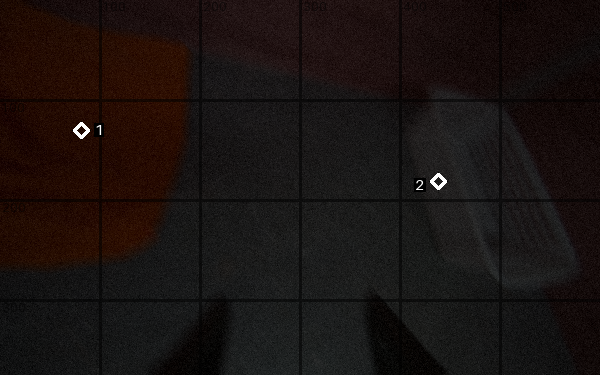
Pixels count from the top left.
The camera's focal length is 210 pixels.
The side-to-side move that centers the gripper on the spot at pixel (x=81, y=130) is 0.265 meters to the left.
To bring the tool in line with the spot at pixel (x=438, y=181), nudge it right.
